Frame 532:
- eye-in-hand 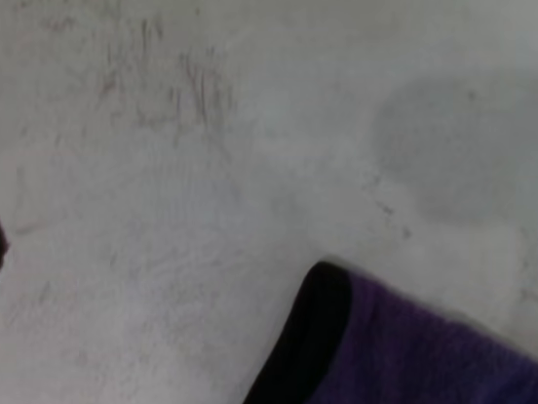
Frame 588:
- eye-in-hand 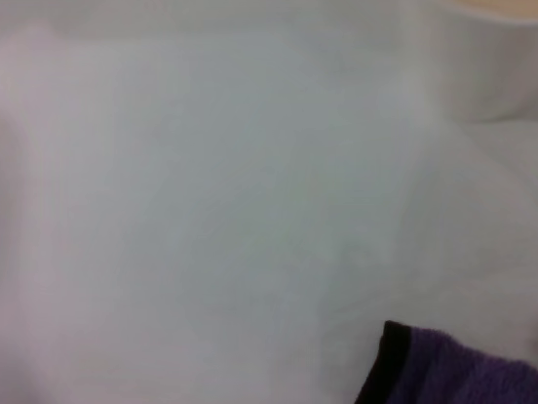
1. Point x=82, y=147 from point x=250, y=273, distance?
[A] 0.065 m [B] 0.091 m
[B]
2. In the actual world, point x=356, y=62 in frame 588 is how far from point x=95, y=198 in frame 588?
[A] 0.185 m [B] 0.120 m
[B]
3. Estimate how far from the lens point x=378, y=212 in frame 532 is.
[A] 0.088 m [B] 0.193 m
[B]
